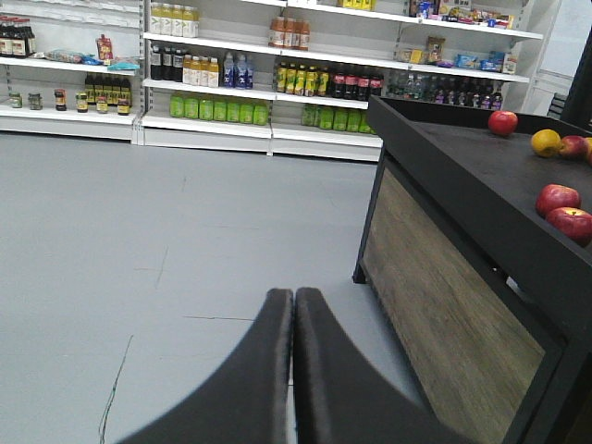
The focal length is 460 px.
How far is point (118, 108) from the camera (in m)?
3.22
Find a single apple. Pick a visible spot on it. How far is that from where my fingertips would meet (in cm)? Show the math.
Where the fingertips would meet: at (295, 322), depth ≈ 12.0 cm
Single apple: at (502, 123), depth ≈ 161.3 cm
Ahead = object depth - fingertip depth = 161.3 - 12.0 = 149.3 cm
Right of the fingertips ≈ 72.7 cm
Down from the fingertips ≈ -32.7 cm
Straight-line distance = √(ahead² + right² + down²) = √(149.3² + 72.7² + (-32.7)²) = 169.2 cm
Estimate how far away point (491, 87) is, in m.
3.50
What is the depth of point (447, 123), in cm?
170.5
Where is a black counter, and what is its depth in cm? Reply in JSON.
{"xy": [481, 177], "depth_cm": 93.7}
